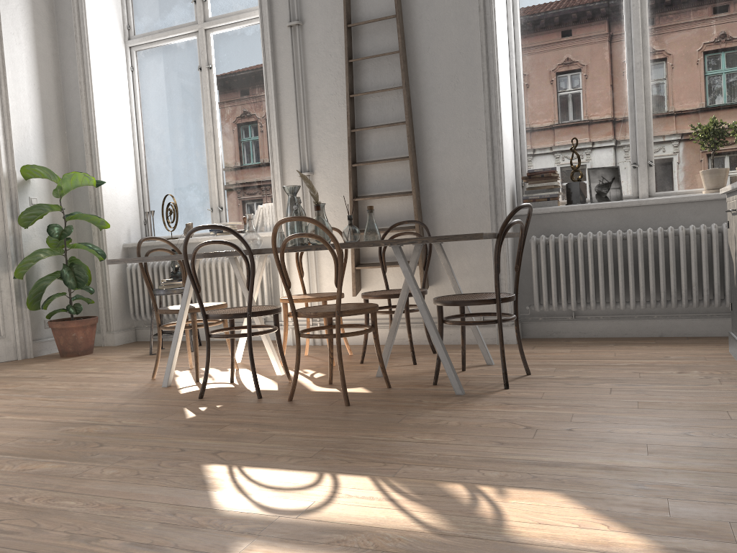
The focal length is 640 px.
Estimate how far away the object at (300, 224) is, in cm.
387.1
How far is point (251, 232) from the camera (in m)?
3.790
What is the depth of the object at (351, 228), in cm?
373.3
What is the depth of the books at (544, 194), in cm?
470.4
